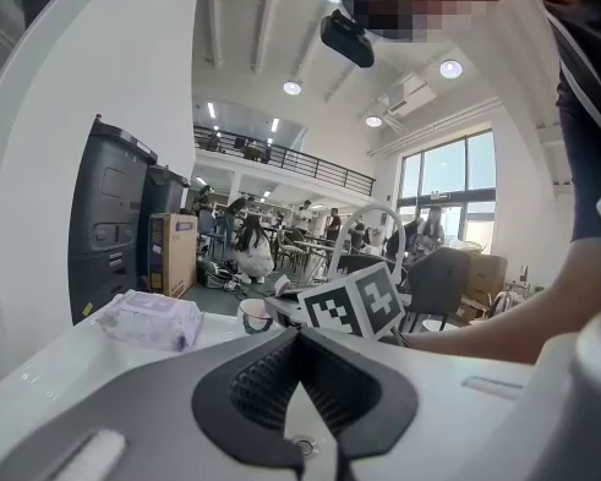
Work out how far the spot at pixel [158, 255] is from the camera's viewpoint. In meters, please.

1.09

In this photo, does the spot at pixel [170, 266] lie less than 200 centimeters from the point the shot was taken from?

Yes.

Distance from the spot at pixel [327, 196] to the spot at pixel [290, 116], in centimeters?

324

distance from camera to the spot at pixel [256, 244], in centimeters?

216

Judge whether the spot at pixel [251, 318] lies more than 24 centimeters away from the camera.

Yes.

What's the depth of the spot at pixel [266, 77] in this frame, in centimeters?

531

